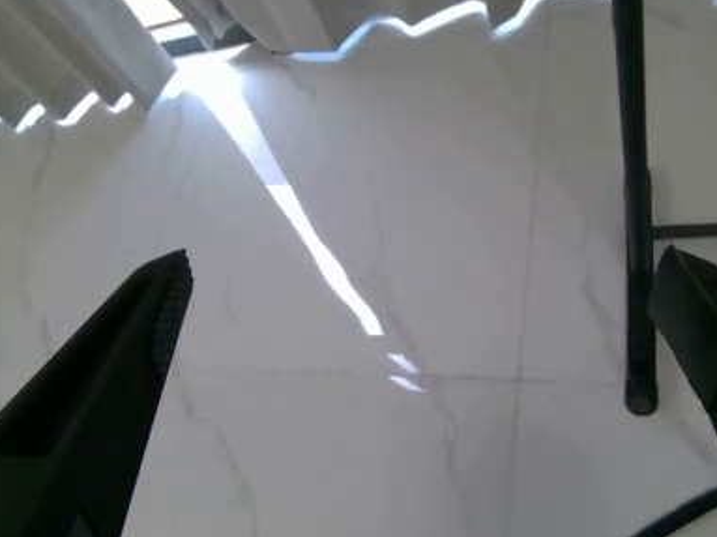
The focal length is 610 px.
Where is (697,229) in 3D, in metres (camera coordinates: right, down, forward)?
(0.514, -0.059, 0.910)

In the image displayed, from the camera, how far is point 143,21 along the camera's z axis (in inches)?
63.38

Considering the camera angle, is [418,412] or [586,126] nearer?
[418,412]

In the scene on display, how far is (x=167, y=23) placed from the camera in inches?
63.48

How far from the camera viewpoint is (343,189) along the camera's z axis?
4.042ft

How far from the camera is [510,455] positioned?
849 millimetres

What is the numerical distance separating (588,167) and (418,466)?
0.58m

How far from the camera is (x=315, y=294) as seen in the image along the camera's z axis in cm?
112.7

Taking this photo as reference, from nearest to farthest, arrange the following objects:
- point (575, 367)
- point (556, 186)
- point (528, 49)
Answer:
1. point (575, 367)
2. point (556, 186)
3. point (528, 49)

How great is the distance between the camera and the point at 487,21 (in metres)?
1.30

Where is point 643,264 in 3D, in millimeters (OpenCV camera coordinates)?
(398, -5, 841)

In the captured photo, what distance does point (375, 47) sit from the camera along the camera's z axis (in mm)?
1418

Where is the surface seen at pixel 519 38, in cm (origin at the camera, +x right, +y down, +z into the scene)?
(33.4, -47.7, 126.3)

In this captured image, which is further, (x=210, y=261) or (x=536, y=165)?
(x=210, y=261)

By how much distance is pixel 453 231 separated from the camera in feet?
3.54

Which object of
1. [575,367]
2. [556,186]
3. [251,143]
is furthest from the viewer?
[251,143]

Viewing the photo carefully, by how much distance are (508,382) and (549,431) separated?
0.09 metres

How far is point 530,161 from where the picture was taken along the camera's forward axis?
3.593ft

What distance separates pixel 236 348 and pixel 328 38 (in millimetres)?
763

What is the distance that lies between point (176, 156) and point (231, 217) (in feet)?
0.95

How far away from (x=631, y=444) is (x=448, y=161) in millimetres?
606

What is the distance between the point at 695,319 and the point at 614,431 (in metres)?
0.69

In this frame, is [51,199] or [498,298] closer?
[498,298]
